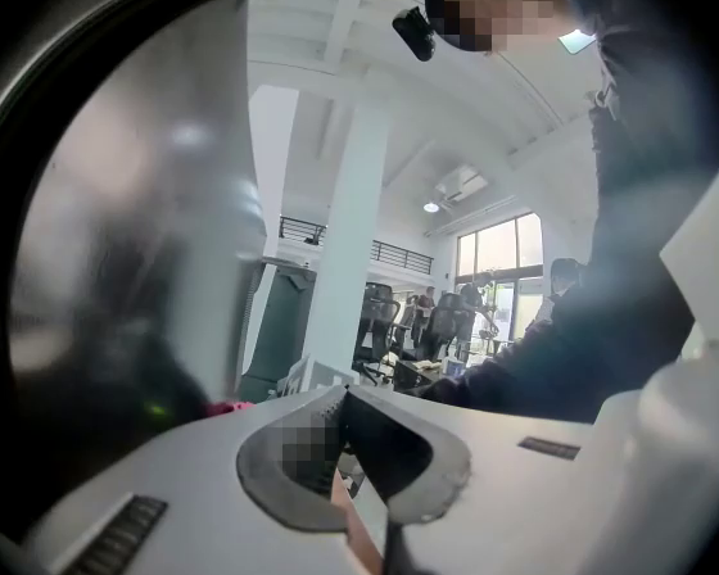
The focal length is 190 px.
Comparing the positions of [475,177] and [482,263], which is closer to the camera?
[475,177]

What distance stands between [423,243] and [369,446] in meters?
8.153

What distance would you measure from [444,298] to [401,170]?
5.250 m

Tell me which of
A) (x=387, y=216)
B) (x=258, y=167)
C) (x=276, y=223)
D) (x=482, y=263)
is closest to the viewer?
(x=258, y=167)

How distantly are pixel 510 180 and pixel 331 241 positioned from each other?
260.51 inches

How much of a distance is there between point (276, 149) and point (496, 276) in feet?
20.806

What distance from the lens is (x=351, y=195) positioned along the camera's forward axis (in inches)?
35.48

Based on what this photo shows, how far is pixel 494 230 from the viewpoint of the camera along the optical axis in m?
5.587

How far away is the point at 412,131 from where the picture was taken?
13.732ft

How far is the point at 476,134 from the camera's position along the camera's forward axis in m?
3.690

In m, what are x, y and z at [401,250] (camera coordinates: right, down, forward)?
(1.646, -1.439, 7.528)

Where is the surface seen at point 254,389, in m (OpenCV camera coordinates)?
(-0.661, 0.659, 1.049)

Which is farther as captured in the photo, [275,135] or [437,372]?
[275,135]

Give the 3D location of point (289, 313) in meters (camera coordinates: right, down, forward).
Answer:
(-0.453, 0.171, 1.199)

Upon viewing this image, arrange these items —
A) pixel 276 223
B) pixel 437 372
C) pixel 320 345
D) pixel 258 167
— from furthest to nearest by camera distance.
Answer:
pixel 276 223 > pixel 258 167 > pixel 437 372 > pixel 320 345

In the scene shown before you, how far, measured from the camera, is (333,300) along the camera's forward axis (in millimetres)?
851

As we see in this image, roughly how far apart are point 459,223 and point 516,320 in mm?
3682

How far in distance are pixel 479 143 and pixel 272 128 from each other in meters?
4.994

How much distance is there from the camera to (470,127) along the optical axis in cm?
359.1

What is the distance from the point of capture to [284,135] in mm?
2182

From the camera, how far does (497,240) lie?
5.462 m

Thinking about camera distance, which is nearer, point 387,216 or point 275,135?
point 275,135

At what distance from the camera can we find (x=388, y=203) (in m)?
6.964
